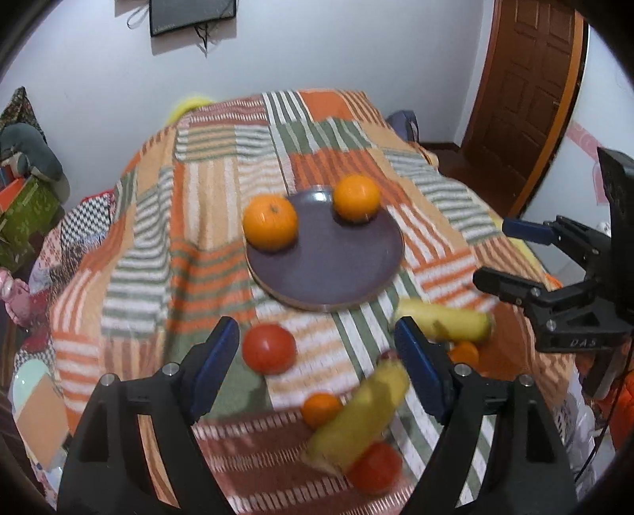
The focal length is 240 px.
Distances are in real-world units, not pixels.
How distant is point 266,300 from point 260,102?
504 mm

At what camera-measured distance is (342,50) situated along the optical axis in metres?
1.000

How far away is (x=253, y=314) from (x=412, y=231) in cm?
23.3

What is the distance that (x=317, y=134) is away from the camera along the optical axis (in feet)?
1.535

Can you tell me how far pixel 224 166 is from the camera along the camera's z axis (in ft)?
1.276

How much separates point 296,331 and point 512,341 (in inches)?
9.94

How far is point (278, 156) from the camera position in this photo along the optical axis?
1.394ft

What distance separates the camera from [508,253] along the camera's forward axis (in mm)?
305

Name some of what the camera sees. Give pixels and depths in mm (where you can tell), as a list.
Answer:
- dark purple plate (328, 273): 277 mm
- red tomato (269, 349): 188 mm
- wooden door (522, 99)

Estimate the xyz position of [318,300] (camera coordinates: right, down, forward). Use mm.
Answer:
(1, 46, 248)

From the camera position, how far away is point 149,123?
2.900 ft

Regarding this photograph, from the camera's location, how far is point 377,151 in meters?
0.467

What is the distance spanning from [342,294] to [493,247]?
26.5 centimetres

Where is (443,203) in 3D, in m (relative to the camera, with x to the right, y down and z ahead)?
(0.216, -0.089, 0.370)

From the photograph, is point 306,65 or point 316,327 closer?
point 316,327

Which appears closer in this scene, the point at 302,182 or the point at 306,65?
the point at 302,182

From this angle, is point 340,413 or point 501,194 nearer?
point 340,413

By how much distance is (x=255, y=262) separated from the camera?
10.77 inches
